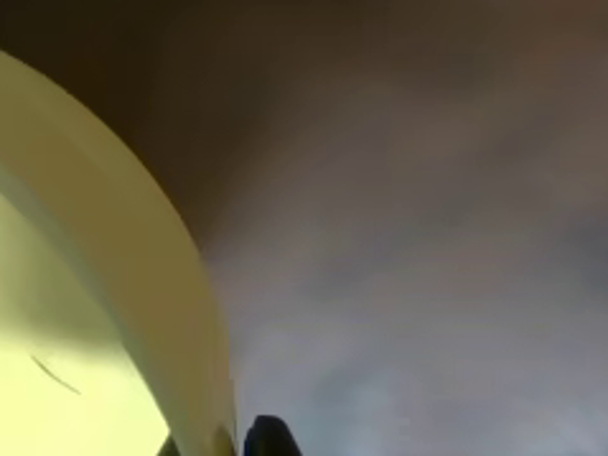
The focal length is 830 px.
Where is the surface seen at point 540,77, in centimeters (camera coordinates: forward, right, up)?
(16.3, 4.5, 2.9)

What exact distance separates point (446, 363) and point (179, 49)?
0.281 feet

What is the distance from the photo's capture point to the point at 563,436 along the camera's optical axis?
180mm

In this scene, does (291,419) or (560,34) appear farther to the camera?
(291,419)

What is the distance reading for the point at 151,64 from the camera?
16.9 centimetres

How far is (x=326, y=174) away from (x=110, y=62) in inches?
2.01

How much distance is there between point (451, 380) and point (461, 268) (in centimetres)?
2.4

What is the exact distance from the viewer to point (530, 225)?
170 millimetres

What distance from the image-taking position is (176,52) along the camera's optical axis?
0.168 metres

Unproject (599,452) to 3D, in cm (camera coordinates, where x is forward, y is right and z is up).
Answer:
(18.0, 6.0, -4.6)

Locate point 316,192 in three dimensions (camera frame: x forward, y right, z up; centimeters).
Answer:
(17.2, 0.2, 0.8)

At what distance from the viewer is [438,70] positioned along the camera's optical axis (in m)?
0.164

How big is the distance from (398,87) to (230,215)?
0.143ft

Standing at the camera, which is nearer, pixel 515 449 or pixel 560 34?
pixel 560 34

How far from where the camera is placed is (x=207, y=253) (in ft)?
0.580

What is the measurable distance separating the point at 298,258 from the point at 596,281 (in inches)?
2.34

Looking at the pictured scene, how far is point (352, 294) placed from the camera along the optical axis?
17.6 centimetres

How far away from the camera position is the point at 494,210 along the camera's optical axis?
17.0 cm

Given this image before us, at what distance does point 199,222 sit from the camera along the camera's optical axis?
176mm

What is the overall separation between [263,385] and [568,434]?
64 mm
